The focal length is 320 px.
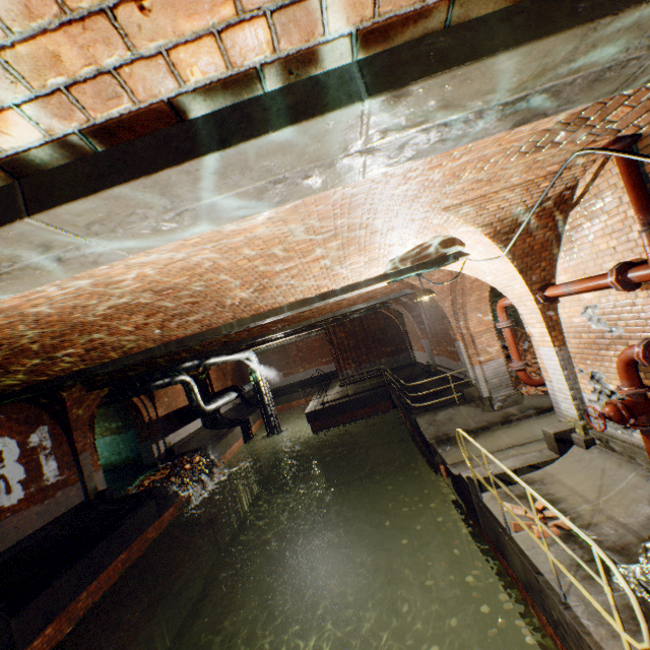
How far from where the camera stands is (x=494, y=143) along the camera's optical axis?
2520 millimetres

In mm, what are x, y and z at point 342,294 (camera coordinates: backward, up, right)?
(-6074, 579, 332)

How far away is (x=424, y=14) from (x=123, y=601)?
44.5ft

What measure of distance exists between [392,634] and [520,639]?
489 cm

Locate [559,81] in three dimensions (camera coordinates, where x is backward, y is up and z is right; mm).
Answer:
(-1308, 979, 942)

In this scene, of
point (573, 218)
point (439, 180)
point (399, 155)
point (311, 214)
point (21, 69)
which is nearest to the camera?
point (21, 69)

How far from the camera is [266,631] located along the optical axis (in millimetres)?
10953

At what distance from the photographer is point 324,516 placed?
16719 millimetres

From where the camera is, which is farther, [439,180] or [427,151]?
[439,180]

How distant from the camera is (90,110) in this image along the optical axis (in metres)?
1.01

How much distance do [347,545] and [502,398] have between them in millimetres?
9787

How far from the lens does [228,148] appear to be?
111 cm

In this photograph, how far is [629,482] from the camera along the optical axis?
15.4 feet

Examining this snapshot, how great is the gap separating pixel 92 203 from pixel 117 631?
1260cm

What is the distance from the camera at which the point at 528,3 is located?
105 centimetres

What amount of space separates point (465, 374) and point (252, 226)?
34.0 ft

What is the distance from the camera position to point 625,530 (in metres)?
4.14

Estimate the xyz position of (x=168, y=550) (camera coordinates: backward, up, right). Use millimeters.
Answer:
(-11570, -8045, -5586)

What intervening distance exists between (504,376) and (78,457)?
1475cm

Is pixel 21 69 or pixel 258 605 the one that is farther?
pixel 258 605

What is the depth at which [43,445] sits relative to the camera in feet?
35.0

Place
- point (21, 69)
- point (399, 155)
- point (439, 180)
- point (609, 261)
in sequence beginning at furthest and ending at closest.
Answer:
point (609, 261) > point (439, 180) > point (399, 155) > point (21, 69)

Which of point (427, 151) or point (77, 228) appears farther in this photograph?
point (427, 151)
